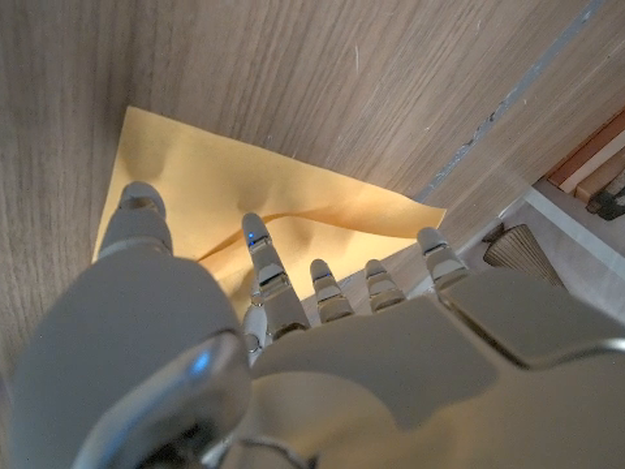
> Distance of the surface at (137, 153) from the lens? In cm, please. A rough figure will do. Digits only.
13
> Distance of the surface at (341, 211) from the lens? In cm, please. A rough figure will do. Digits only.
25
> Distance of the surface at (379, 224) from the lens? In cm, please. A rough figure will do. Digits only.
27
> Distance of the surface at (544, 216) from the lens? In cm, please. A rough figure will do. Digits only.
48
> Distance of the surface at (26, 76) from the lens? In cm, please. A rough figure will do. Digits only.
10
> Distance of the surface at (367, 143) from the lens? In cm, please. A rough figure will do. Digits only.
22
> What's the spatial distance between the surface at (26, 76) and the surface at (137, 153)? In cm, please. A rough figure will do. Digits only.
5
